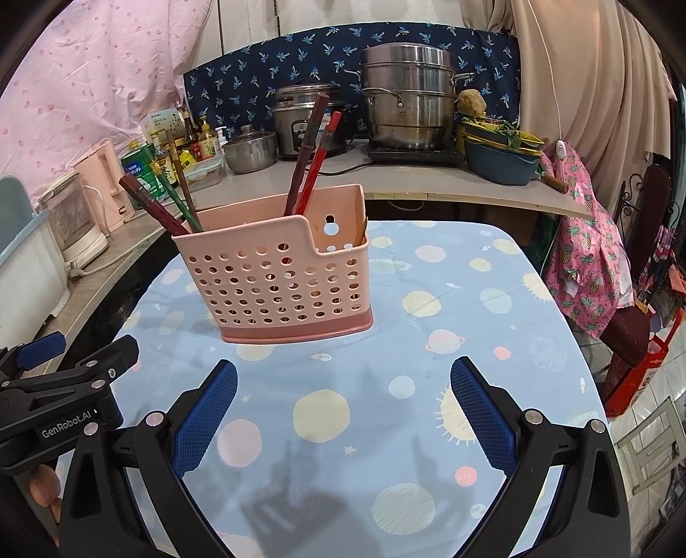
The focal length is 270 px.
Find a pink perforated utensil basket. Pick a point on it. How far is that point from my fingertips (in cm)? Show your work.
Where the fingertips would meet: at (347, 361), depth ≈ 12.9 cm
Pink perforated utensil basket: at (272, 277), depth ≈ 24.3 cm
Ahead = object depth − fingertip depth = 24.3 − 12.9 = 11.4 cm
Right of the fingertips ≈ -6.9 cm
Down from the fingertips ≈ -4.6 cm
Straight-line distance = √(ahead² + right² + down²) = √(11.4² + (-6.9)² + (-4.6)²) = 14.1 cm
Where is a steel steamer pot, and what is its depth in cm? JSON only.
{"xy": [408, 80], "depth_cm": 52.0}
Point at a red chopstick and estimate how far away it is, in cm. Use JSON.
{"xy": [327, 136], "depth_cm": 21.5}
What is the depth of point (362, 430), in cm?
20.9
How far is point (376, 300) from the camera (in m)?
0.331
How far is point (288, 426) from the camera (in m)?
0.216
